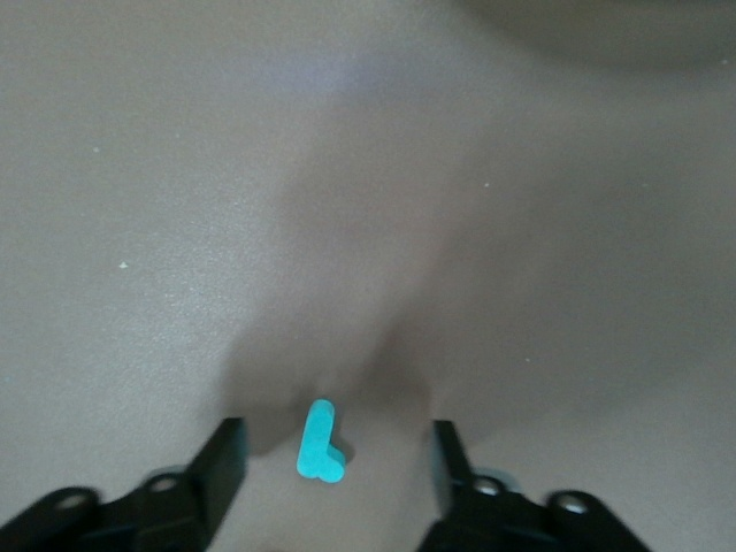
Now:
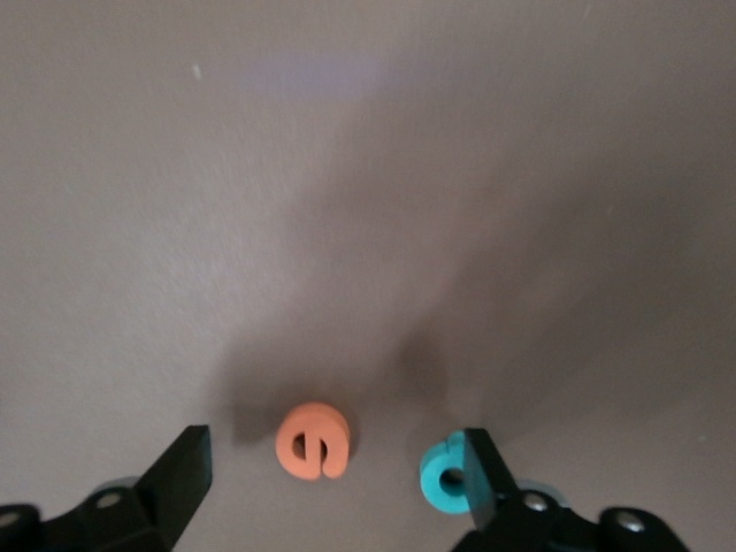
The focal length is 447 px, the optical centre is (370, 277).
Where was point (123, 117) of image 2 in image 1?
[56, 308]
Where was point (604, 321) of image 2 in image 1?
[532, 461]
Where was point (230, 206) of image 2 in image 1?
[167, 383]
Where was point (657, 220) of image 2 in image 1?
[572, 366]
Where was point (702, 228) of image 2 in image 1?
[614, 370]
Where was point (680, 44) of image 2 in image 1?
[575, 208]
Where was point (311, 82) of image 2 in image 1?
[232, 265]
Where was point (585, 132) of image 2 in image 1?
[497, 293]
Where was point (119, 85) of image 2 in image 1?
[49, 279]
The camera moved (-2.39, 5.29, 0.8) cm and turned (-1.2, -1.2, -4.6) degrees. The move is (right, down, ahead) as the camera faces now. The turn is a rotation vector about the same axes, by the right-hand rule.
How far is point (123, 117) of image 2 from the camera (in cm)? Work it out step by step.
In image 1: (56, 308)
Lens distortion: small
With the camera's turn undone = (56, 308) rotated by (1.2, 1.2, 4.6) degrees = (69, 274)
Shift in y = 274 - 117 = 157 px
Pixels from centre = 274 - 277 = -3 px
Depth = (focal length · move down - pixels from centre · move ahead) / shift = (447 · 5.29 - (-3) · 0.8) / 157 = (2364.63 - (-2.4)) / 157 = 2367.03 / 157 = 15.1 cm
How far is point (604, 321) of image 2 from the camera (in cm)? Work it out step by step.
In image 1: (532, 461)
Lens distortion: small
With the camera's turn undone = (532, 461) rotated by (1.2, 1.2, 4.6) degrees = (526, 464)
Shift in y = 464 - 321 = 143 px
Pixels from centre = 464 - 277 = 187 px
Depth = (focal length · move down - pixels from centre · move ahead) / shift = (447 · 5.29 - 187 · 0.8) / 143 = (2364.63 - 149.6) / 143 = 2215.03 / 143 = 15.5 cm
